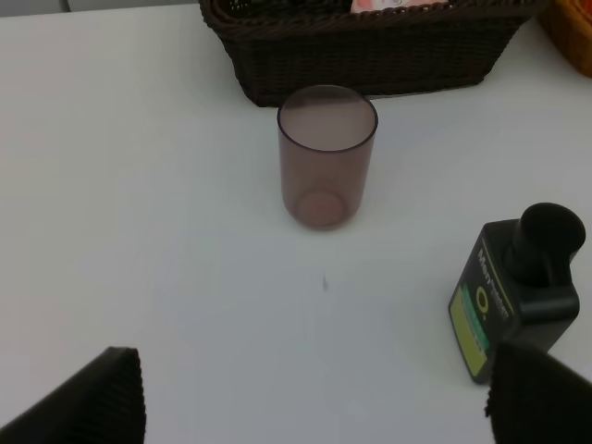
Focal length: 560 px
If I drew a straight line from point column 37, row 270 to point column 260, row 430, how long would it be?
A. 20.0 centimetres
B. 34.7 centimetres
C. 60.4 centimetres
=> A.
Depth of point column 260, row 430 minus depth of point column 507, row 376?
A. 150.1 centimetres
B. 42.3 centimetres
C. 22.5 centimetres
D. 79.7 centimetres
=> C.
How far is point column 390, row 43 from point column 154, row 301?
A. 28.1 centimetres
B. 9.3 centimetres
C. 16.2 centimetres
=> A.
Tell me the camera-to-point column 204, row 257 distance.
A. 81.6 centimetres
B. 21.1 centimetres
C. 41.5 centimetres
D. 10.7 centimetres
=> C.
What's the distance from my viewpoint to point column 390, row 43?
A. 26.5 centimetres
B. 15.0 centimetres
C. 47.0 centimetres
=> C.
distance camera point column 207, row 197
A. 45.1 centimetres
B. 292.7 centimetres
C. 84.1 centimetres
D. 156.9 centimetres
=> A.
